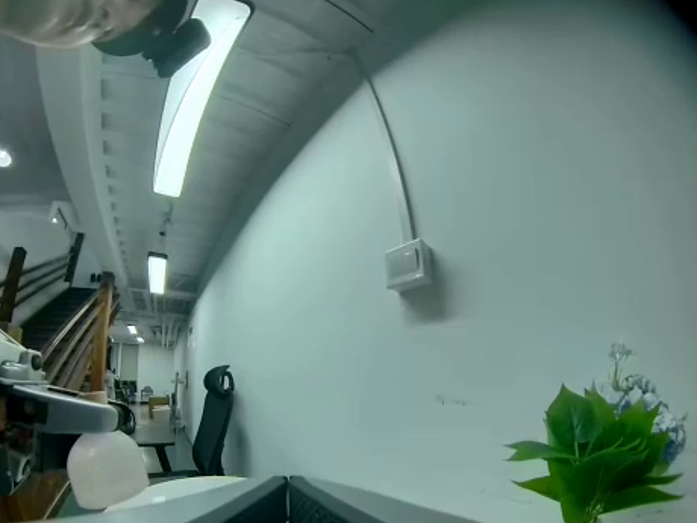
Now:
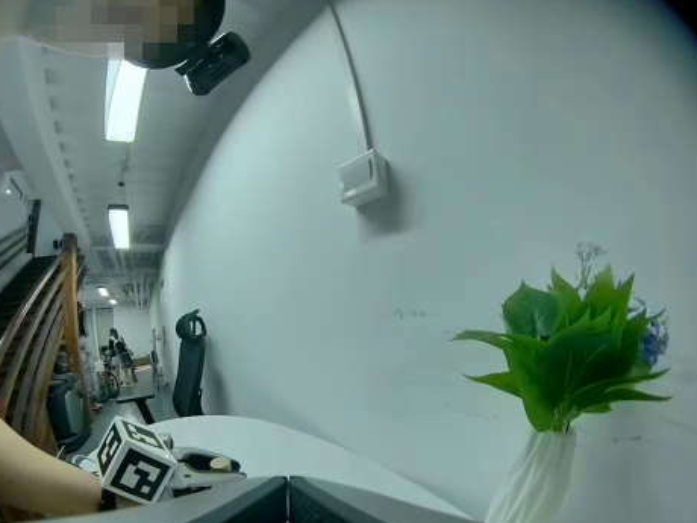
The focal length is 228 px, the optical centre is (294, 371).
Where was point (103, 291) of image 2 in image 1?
[132, 329]
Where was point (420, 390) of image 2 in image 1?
[458, 475]
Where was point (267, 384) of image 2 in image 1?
[295, 449]
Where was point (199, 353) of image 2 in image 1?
[226, 409]
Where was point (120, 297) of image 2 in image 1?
[147, 337]
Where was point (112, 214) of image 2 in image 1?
[152, 260]
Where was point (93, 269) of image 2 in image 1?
[126, 307]
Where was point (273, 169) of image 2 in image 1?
[314, 242]
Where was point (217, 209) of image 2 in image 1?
[254, 271]
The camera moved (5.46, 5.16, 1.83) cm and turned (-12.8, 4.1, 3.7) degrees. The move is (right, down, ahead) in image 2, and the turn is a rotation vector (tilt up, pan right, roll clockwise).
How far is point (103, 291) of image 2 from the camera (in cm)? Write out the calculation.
Same point in image 1: (132, 329)
Lens distortion: too large to triangulate
Estimated depth ≈ 308.7 cm
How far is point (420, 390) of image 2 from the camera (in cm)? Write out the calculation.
Same point in image 1: (458, 475)
Lens distortion: too large to triangulate
Estimated depth ≈ 36.8 cm
